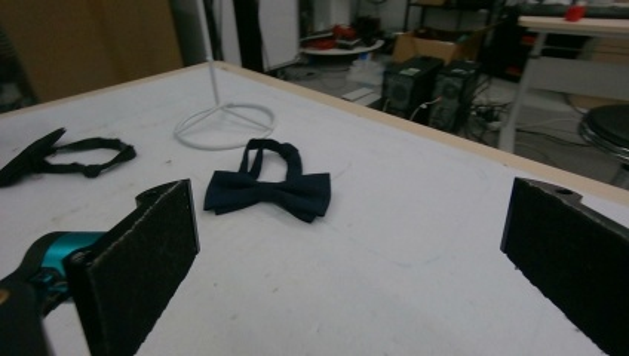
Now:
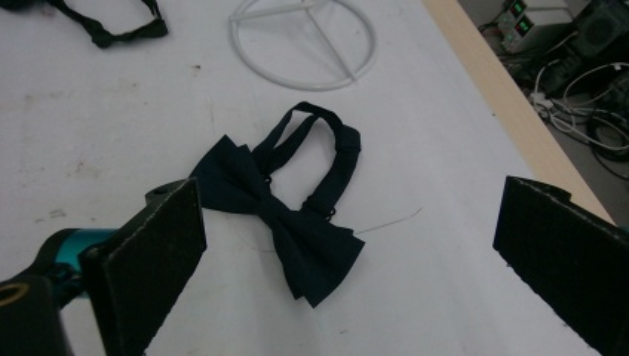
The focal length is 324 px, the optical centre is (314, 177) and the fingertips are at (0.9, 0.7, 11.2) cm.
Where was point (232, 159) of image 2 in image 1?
[227, 179]
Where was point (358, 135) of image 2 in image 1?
[291, 145]
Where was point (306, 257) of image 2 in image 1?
[305, 197]
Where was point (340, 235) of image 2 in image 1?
[316, 178]
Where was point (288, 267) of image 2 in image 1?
[297, 210]
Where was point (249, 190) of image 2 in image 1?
[249, 185]
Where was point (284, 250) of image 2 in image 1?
[289, 201]
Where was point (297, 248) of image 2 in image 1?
[297, 196]
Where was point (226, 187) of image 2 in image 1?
[229, 194]
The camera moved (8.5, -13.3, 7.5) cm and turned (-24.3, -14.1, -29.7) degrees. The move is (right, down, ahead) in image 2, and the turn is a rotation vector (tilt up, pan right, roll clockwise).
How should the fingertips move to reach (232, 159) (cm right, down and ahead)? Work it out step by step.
Match in image 1: (227, 179)
Lens distortion: small
With the camera's turn undone = (227, 179) rotated by (24.3, 14.1, 29.7) degrees = (350, 14)
Disparity in y = 14 - 159 = -145 px
Pixels from centre = 14 - 177 = -163 px
Depth = (focal length · move down - pixels from centre · move ahead) / disparity = (324 · (-13.3) - (-163) · 7.5) / (-145) = (-4309.2 - (-1222.5)) / (-145) = -3086.7 / (-145) = 21.3 cm
Right of the camera = (x - centre x) · depth / focal length = (232 - 314) · 21.3 / 324 = -5.4 cm
Down from the camera = (y - centre y) · depth / focal length = (159 - 177) · 21.3 / 324 = -1.2 cm
Offset = (right, down, depth) - fingertips = (-5.4, -1.2, 21.3) - (0.9, 0.7, 11.2) = (-6.3, -1.9, 10.1) cm
Between the fingers? no
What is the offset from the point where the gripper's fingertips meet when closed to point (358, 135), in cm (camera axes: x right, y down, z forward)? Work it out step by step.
Match in image 1: (291, 145)
Lens distortion: small
With the camera's turn undone = (291, 145) rotated by (24.3, 14.1, 29.7) degrees = (434, 8)
Disparity in y = 8 - 135 = -127 px
Pixels from centre = 8 - 177 = -169 px
Depth = (focal length · move down - pixels from centre · move ahead) / disparity = (324 · (-13.3) - (-169) · 7.5) / (-127) = (-4309.2 - (-1267.5)) / (-127) = -3041.7 / (-127) = 24.0 cm
Right of the camera = (x - centre x) · depth / focal length = (358 - 314) · 24.0 / 324 = 3.3 cm
Down from the camera = (y - centre y) · depth / focal length = (135 - 177) · 24.0 / 324 = -3.1 cm
Offset = (right, down, depth) - fingertips = (3.3, -3.1, 24.0) - (0.9, 0.7, 11.2) = (2.4, -3.8, 12.8) cm
Between the fingers? no
